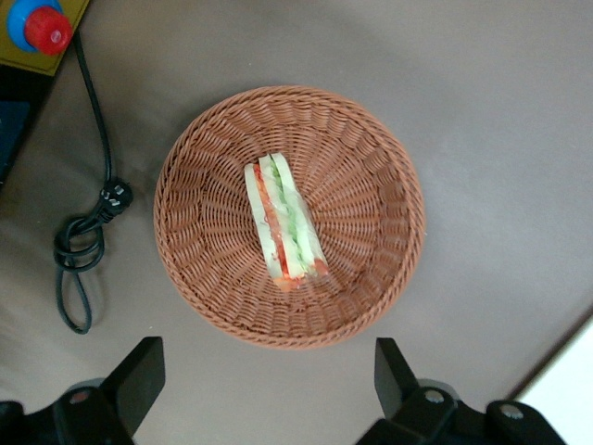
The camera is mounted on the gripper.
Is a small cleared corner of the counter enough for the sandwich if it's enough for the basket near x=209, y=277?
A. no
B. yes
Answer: B
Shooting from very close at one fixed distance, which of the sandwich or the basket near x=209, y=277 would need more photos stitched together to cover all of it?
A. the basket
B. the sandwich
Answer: A
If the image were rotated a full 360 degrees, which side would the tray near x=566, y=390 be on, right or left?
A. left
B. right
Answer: B
